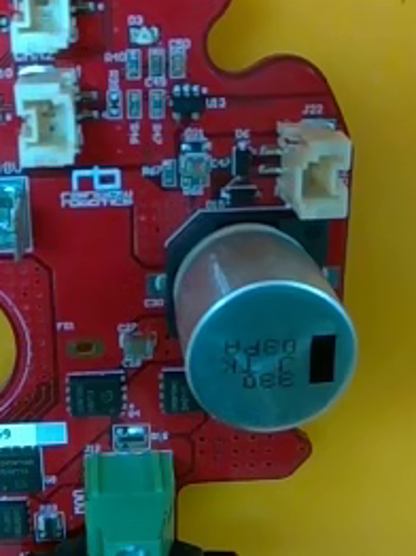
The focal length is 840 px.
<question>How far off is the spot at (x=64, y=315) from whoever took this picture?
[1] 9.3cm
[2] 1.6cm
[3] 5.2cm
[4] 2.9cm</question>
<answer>[1]</answer>
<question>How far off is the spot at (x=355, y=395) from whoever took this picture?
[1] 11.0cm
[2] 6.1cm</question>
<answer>[1]</answer>
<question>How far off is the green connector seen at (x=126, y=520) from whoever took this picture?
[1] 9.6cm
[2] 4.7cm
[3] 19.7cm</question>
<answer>[1]</answer>
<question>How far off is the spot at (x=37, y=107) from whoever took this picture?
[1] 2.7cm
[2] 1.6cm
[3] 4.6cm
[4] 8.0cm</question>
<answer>[4]</answer>
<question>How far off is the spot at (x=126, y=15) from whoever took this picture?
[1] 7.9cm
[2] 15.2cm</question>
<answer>[1]</answer>
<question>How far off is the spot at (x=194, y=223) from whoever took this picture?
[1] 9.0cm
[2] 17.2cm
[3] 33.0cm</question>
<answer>[1]</answer>
